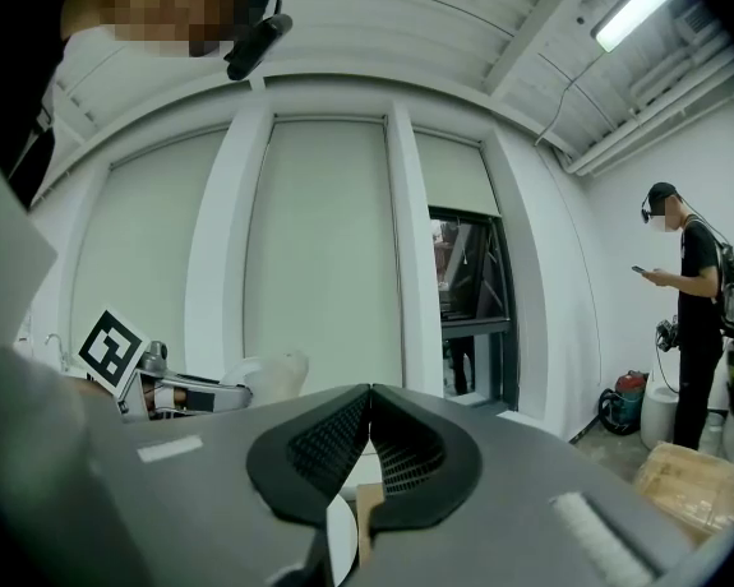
1. From the viewpoint of this shot, is the spot at (x=493, y=162) under 300 centimetres away? Yes or no?
Yes
2. Between the spot at (x=550, y=305) and the spot at (x=368, y=426), what's closest to the camera? Use a full sentence.
Between the spot at (x=550, y=305) and the spot at (x=368, y=426), the one that comes first in depth is the spot at (x=368, y=426).
3. In terms of depth, which comes first from the camera: the spot at (x=224, y=189) or the spot at (x=398, y=169)? Use a full sentence.
The spot at (x=224, y=189) and the spot at (x=398, y=169) differ in depth, and the closer of them is the spot at (x=224, y=189).
4. please estimate depth for the spot at (x=355, y=393)
Roughly is fine. Use a full sentence.
Seen from the camera, the spot at (x=355, y=393) lies at a depth of 10 centimetres.
5. Give me the range from the camera to the spot at (x=372, y=373). Roughly is fine. Use a full sentence.
The depth of the spot at (x=372, y=373) is 89 centimetres.
6. Measure the straight-line distance from the spot at (x=224, y=189) to the spot at (x=550, y=305). Roughly is fine. Use a full sentence.
The segment joining the spot at (x=224, y=189) and the spot at (x=550, y=305) has a length of 196 centimetres.
